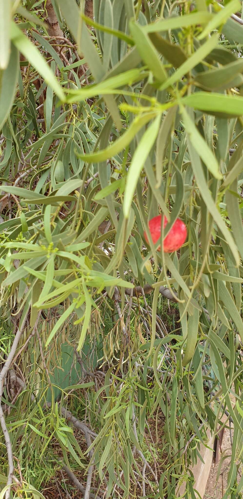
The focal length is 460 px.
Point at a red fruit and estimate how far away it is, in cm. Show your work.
Pixel: (171, 235)
Edges: (148, 225), (185, 240)
Size in the image = √((185 - 148)² + (240 - 225)²) = 40 px
Actual size ≈ 2.5 cm
Depth = focal length · actual size / size in the image = 460 · 2.5 / 40 = 28.8 cm
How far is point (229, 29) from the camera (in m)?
0.275
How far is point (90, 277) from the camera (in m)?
0.302
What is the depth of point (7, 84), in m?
0.220
